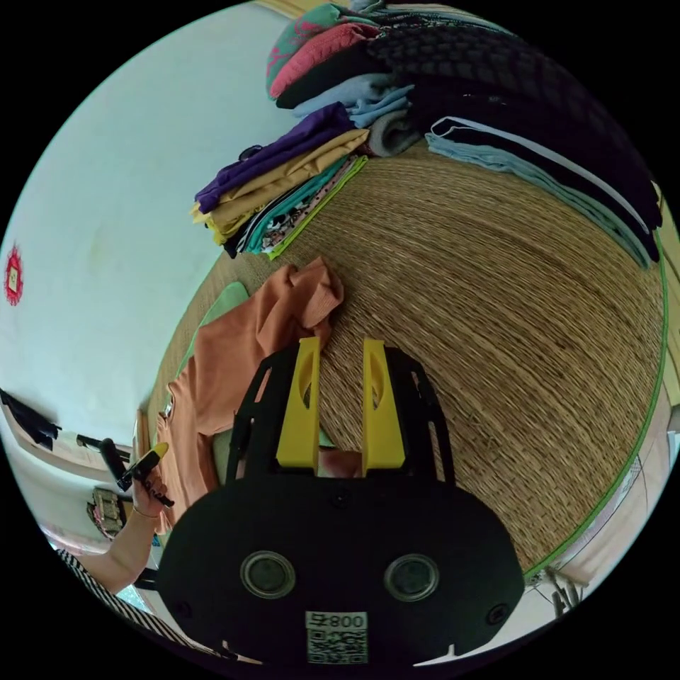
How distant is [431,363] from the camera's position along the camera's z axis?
0.533 feet

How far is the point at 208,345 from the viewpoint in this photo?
0.335 meters

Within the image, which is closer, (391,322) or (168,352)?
(391,322)

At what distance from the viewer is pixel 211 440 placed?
0.304 metres

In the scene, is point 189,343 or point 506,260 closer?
point 506,260

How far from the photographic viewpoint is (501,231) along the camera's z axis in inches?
5.94

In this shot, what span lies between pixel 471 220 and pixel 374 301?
0.152m

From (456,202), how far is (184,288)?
34.78 inches

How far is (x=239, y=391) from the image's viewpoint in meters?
0.285

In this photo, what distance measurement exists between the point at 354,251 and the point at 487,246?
16.7 cm

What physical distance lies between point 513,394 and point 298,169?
1.391 ft

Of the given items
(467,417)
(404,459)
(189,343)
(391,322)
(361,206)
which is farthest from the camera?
(189,343)

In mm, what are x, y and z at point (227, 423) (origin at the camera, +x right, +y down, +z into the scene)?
(-186, 126, 274)

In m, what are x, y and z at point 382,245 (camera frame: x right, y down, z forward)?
(0.050, -0.126, 0.232)

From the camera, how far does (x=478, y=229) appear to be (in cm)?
16.6

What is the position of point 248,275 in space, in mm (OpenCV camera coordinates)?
(-223, -162, 419)

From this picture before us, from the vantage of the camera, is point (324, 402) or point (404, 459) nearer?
point (404, 459)

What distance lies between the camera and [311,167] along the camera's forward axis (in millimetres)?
261

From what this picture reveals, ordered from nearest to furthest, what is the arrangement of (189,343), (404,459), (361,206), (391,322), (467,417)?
(404,459) → (467,417) → (391,322) → (361,206) → (189,343)

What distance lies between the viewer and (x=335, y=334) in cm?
22.8

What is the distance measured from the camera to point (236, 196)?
238mm

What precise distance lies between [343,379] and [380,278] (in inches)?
4.76

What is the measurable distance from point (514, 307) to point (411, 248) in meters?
0.129
